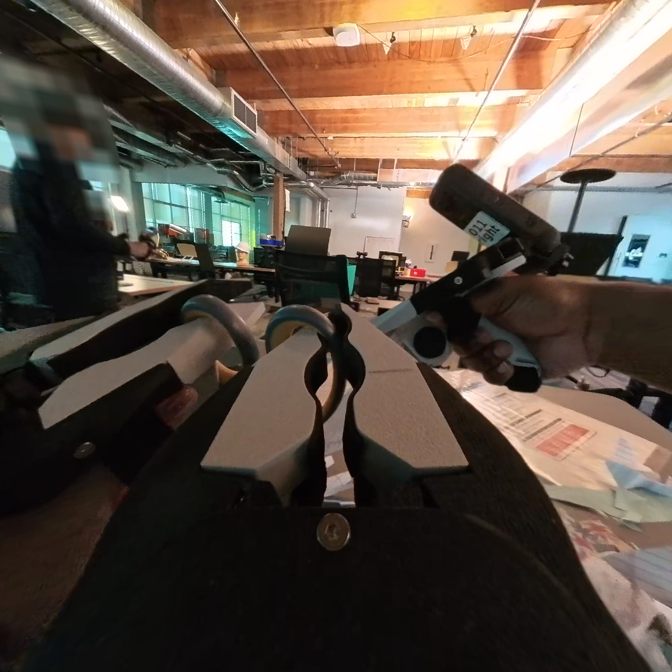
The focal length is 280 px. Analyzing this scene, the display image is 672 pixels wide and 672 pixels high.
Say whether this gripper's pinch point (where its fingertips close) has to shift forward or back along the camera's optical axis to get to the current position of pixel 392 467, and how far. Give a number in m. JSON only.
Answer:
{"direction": "back", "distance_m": 0.087}

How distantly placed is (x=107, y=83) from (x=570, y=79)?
6.17 m

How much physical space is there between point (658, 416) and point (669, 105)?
4.80 meters

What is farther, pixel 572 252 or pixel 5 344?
pixel 572 252

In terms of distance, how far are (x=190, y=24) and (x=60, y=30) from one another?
61.42 inches

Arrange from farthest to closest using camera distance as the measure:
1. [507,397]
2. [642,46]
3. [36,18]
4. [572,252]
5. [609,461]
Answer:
[36,18] → [642,46] → [572,252] → [507,397] → [609,461]

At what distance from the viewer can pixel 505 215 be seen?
8.39 inches

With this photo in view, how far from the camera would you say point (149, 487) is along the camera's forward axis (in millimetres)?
61

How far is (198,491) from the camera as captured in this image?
6.0 centimetres

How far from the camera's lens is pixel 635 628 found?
0.559 feet

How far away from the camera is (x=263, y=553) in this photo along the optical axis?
0.156ft

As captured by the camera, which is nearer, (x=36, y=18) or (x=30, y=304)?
(x=30, y=304)

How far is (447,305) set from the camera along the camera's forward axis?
21.8 centimetres

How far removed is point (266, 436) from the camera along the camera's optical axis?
72mm

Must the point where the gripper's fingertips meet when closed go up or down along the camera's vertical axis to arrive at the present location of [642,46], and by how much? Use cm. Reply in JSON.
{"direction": "up", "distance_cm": 232.4}

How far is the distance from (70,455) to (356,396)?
93 millimetres

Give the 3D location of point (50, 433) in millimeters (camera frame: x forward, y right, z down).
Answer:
(91, -93, 31)

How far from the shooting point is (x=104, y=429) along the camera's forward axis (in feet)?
0.32

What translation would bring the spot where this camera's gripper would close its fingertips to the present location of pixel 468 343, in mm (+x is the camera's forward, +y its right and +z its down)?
(69, 105, 19)

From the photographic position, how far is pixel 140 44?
2.51 metres

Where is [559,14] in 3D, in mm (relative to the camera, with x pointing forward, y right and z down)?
(2395, 1896, -2734)

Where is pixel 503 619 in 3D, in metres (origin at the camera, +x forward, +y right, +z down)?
(0.041, 0.024, 0.041)

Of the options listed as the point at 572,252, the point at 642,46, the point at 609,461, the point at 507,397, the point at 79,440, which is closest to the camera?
the point at 79,440

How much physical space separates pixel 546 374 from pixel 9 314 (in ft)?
10.11

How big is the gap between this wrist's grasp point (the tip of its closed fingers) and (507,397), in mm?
457

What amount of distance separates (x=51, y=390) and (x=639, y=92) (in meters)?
4.54
